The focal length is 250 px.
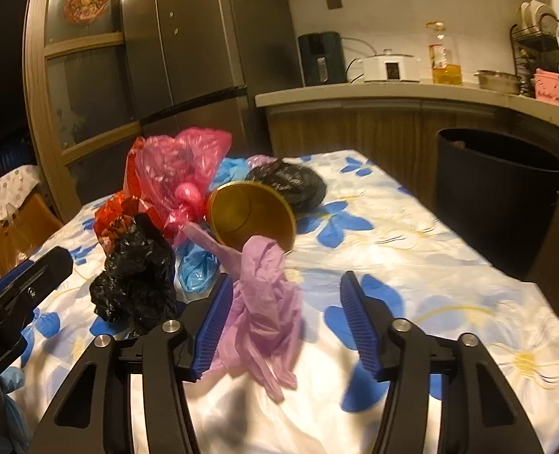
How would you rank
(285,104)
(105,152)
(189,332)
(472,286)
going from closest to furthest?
1. (189,332)
2. (472,286)
3. (285,104)
4. (105,152)

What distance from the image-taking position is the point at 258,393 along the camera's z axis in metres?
0.126

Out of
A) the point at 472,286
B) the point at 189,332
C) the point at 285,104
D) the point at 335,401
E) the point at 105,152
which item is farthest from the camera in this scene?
the point at 105,152

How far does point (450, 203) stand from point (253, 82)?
2.914 feet

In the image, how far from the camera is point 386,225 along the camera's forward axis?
247 mm

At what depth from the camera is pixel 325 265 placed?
0.667 feet

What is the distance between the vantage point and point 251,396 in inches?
4.93

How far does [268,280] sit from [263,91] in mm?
1011

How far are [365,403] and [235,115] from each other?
0.941 m

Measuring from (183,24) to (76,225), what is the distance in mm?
883

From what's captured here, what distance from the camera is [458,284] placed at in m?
0.152

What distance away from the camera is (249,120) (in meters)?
0.895

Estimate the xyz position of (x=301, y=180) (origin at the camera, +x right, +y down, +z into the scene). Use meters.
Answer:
(0.023, -0.050, 0.257)

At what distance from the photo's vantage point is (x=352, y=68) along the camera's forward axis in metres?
1.051

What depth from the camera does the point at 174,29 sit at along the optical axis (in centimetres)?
72.1

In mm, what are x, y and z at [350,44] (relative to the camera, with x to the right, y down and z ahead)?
(387, -997, 1029)

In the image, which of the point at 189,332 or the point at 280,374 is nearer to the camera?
the point at 189,332

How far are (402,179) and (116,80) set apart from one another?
156.2cm

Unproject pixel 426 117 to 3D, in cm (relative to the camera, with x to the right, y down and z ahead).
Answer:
(50.4, -37.3, 67.2)

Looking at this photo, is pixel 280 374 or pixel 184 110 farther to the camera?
pixel 184 110

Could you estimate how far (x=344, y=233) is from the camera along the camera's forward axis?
241 millimetres

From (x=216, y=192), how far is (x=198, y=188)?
0.053 metres

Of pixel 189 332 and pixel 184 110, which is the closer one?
pixel 189 332
